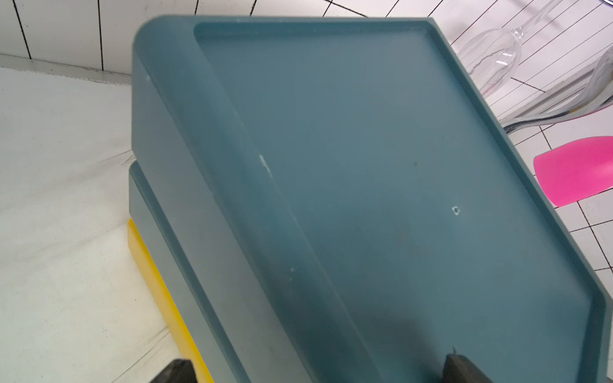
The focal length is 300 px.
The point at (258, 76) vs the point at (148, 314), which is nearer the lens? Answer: point at (258, 76)
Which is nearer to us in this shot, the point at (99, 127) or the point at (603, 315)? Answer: point at (603, 315)
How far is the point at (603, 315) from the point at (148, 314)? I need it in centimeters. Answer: 30.9
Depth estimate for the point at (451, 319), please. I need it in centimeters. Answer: 10.8
